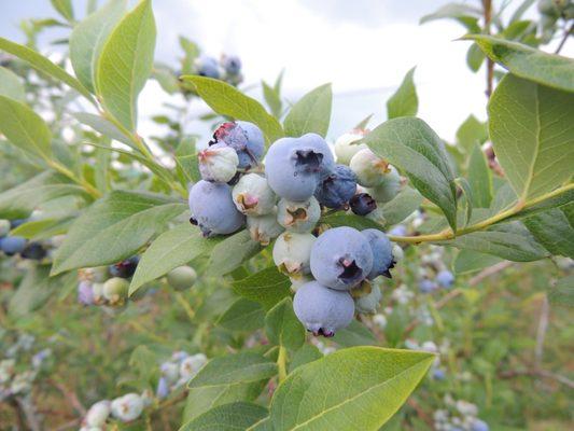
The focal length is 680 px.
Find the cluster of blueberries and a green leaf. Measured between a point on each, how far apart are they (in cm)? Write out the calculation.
Cluster of blueberries: pixel (301, 213), depth ~ 15.3 cm
Green leaf: pixel (114, 230), depth ~ 19.2 cm
Difference across the image ~ 5.2 cm
Depth difference = 19.2 - 15.3 = 3.9 cm
Straight-line distance = sqrt(difference across the image**2 + depth difference**2) = sqrt(5.2**2 + 3.9**2) = 6.5 cm
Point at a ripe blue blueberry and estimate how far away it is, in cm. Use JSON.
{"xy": [298, 166], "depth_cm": 14.7}
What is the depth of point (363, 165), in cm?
16.6
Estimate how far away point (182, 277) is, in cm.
23.4
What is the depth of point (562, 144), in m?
0.139
